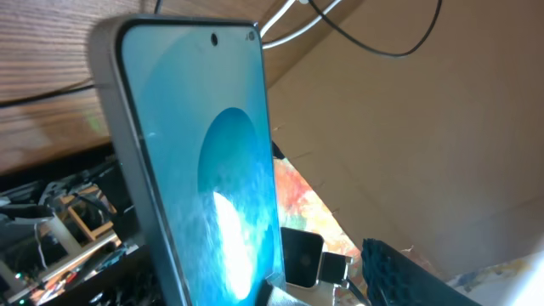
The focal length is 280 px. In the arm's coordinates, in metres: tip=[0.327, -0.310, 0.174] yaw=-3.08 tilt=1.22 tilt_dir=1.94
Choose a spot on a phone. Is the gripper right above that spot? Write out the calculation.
Phone: at (176, 66)
Where the gripper would land: (238, 213)
Offset right in the picture: about 0.018 m, after correcting for the viewing angle (in raw pixels, the point is left of the landing spot)
Offset up in the picture: about 0.031 m
Picture right, in the arm's axes = (cos(yaw), sin(yaw)) = (cos(-3.08), sin(-3.08)) = (-0.998, -0.062)
Picture up, in the arm's axes = (-sin(yaw), cos(yaw)) = (0.062, -0.998)
Move = offset right * picture right + offset up * picture up = 0.018 * (-0.998, -0.062) + 0.031 * (0.062, -0.998) = (-0.016, -0.032) m
Target = tip + move = (0.327, -0.310) + (-0.016, -0.032) = (0.311, -0.342) m
Length of the move = sqrt((-0.016)^2 + (-0.032)^2) = 0.036 m
Lined up (within 0.02 m)? 0.036 >= 0.02, so no
